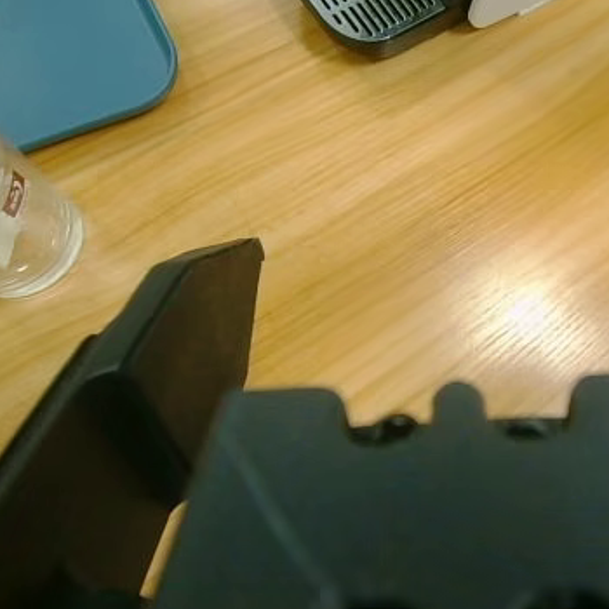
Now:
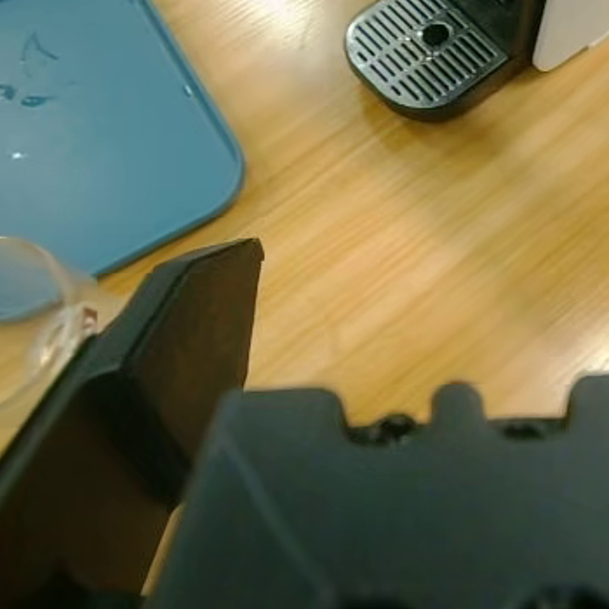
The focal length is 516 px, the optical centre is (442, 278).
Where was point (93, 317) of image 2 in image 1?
[20, 183]
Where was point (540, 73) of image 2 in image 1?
[472, 29]
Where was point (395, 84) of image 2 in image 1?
[337, 13]
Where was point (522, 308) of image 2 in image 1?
[431, 238]
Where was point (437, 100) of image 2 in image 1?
[376, 35]
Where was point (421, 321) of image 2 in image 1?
[339, 237]
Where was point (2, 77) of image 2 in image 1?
out of view
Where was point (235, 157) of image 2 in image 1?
[169, 57]
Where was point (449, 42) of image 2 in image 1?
out of view
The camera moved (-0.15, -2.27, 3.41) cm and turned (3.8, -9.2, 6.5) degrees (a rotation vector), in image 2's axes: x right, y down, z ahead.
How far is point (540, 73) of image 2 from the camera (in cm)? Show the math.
Match in image 1: (472, 29)
Lens distortion: small
Without the rotation = (472, 29) rotated by (-3.8, 9.2, -6.5) degrees = (528, 60)
Disparity in y = 60 - 73 = -13 px
Pixels from centre = 60 - 278 = -218 px
Depth = (focal length * move down - pixels from centre * move ahead) / disparity = (516 * (-2.27) - (-218) * 3.41) / (-13) = (-1171.32 - (-743.38)) / (-13) = -427.94 / (-13) = 32.9 cm
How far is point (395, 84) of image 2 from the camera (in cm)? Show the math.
Match in image 1: (337, 13)
Lens distortion: small
Without the rotation = (337, 13) rotated by (-3.8, 9.2, -6.5) degrees = (397, 69)
Disparity in y = 69 - 84 = -15 px
Pixels from centre = 69 - 278 = -209 px
Depth = (focal length * move down - pixels from centre * move ahead) / disparity = (516 * (-2.27) - (-209) * 3.41) / (-15) = (-1171.32 - (-712.69)) / (-15) = -458.63 / (-15) = 30.6 cm
